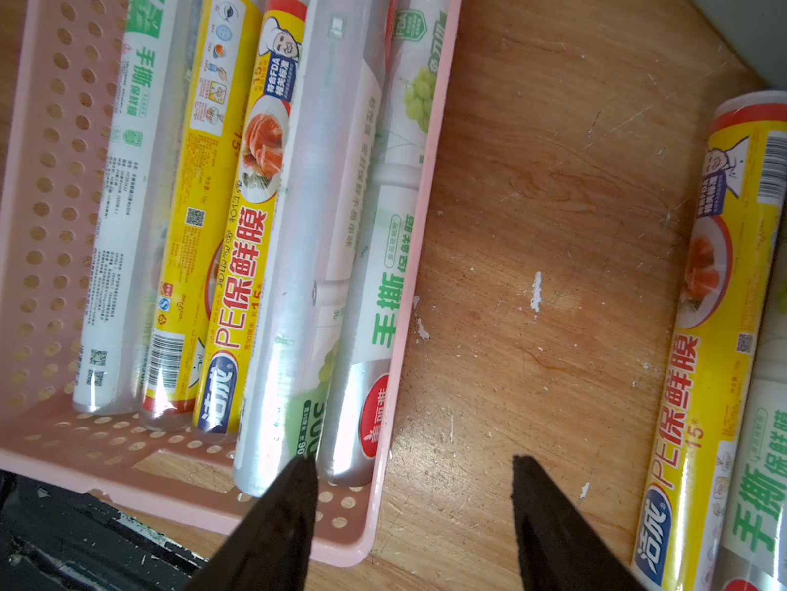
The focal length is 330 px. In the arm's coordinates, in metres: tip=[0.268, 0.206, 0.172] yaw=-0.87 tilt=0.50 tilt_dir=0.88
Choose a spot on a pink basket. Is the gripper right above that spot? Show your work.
Pink basket: at (84, 452)
Spot straight below the gripper: (443, 366)
Offset right in the picture ≈ -0.221 m
Offset up in the picture ≈ -0.043 m
Picture right, in the arm's axes = (cos(yaw), sin(yaw)) = (cos(-0.87), sin(-0.87)) = (0.645, -0.764)
Picture up, in the arm's axes = (-sin(yaw), cos(yaw)) = (0.764, 0.645)
Move = offset right * picture right + offset up * picture up = -0.221 * (0.645, -0.764) + (-0.043) * (0.764, 0.645) = (-0.175, 0.141) m
Target = tip + move = (0.268, 0.206) + (-0.175, 0.141) = (0.093, 0.347) m
Distance to move = sqrt((-0.175)^2 + 0.141^2) = 0.225 m
Lined up (within 0.02 m)? 0.225 >= 0.02, so no
